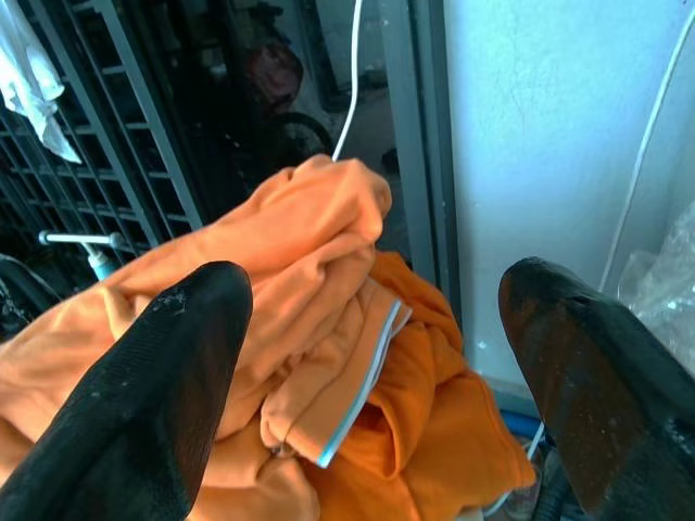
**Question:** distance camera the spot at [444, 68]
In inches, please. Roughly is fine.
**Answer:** 26

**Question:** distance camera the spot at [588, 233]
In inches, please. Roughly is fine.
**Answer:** 28

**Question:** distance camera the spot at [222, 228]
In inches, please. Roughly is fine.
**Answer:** 9

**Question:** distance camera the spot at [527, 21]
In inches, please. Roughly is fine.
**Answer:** 23

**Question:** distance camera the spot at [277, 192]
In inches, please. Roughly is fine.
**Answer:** 10

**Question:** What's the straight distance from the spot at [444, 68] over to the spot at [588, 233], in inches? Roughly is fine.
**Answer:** 13

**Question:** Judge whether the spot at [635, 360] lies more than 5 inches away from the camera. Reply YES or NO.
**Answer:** NO

